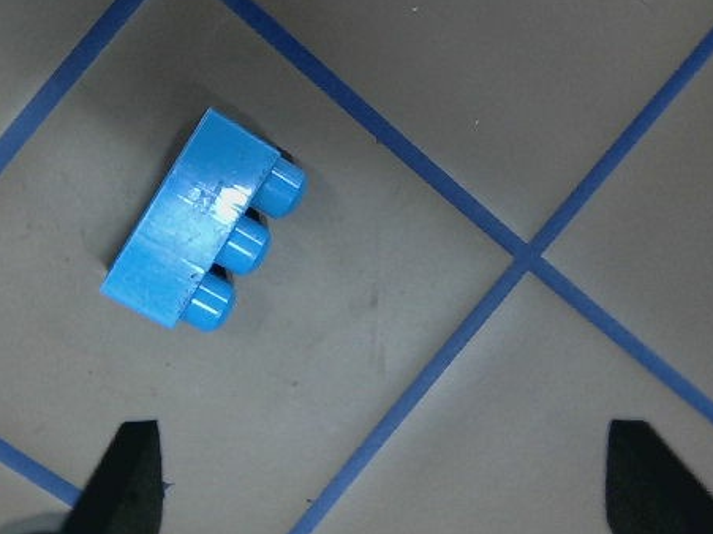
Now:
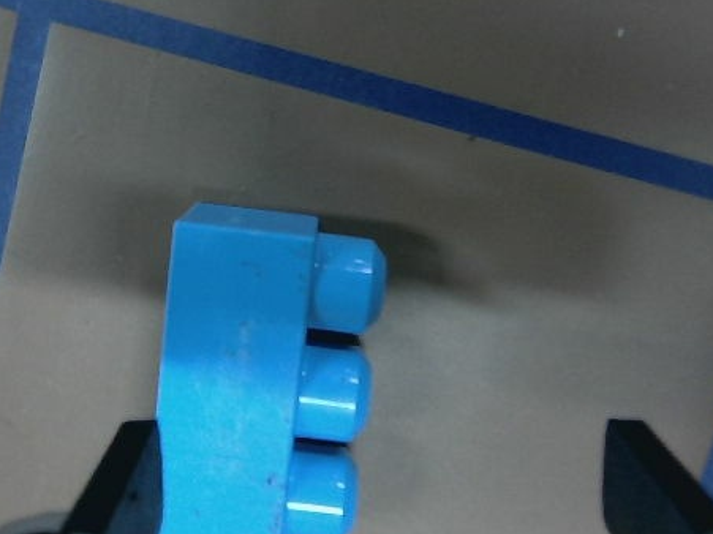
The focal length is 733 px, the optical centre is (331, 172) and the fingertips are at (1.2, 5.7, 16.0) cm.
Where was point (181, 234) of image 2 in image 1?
[209, 117]
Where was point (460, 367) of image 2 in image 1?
[316, 266]
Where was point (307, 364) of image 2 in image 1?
[240, 224]
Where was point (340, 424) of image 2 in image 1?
[243, 264]
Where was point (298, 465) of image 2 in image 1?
[207, 278]
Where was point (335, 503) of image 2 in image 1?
[218, 309]
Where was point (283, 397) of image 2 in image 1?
[221, 235]
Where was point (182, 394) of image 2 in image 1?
[168, 207]
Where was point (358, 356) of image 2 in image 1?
[267, 231]
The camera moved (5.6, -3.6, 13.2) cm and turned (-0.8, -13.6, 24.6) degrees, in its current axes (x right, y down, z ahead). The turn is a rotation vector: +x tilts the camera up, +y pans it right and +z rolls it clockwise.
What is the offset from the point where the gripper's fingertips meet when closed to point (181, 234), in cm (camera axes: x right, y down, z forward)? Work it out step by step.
Match in image 1: (209, 117)
Lens distortion: small
With the camera's turn undone = (209, 117) rotated by (0.8, 13.6, -24.6) degrees = (365, 126)
Parallax in x = 365 − 181 = 184 px
Pixels from centre = 365 − 331 = 34 px
Depth = (focal length × move right − pixels from centre × move ahead) ÷ parallax = (733 × 5.6 − 34 × 13.2) ÷ 184 = (4104.8 − 448.8) ÷ 184 = 3656 ÷ 184 = 19.9 cm
Right of the camera = (x − centre x) × depth ÷ focal length = (181 − 331) × 19.9 ÷ 733 = -4.1 cm
Down from the camera = (y − centre y) × depth ÷ focal length = (234 − 172) × 19.9 ÷ 733 = 1.7 cm
From the fingertips = (right, down, depth) − fingertips = (-4.1, 1.7, 19.9) − (1.2, 5.7, 16.0) = (-5.3, -4.0, 3.9) cm
Would closing now pinch that exact spot? no
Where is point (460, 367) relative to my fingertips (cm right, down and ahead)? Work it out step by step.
Match in image 1: (316, 266)
Lens distortion: small
With the camera's turn undone = (316, 266) rotated by (0.8, 13.6, -24.6) degrees = (527, 219)
Parallax in y = 219 − 367 = -148 px
Pixels from centre = 219 − 172 = 47 px
Depth = (focal length × move down − pixels from centre × move ahead) ÷ parallax = (733 × (-3.6) − 47 × 13.2) ÷ (-148) = (-2638.8 − 620.4) ÷ (-148) = -3259.2 ÷ (-148) = 22.0 cm
Right of the camera = (x − centre x) × depth ÷ focal length = (460 − 331) × 22.0 ÷ 733 = 3.9 cm
Down from the camera = (y − centre y) × depth ÷ focal length = (367 − 172) × 22.0 ÷ 733 = 5.9 cm
From the fingertips = (right, down, depth) − fingertips = (3.9, 5.9, 22.0) − (1.2, 5.7, 16.0) = (2.7, 0.2, 6.0) cm
Would closing now pinch that exact spot? no
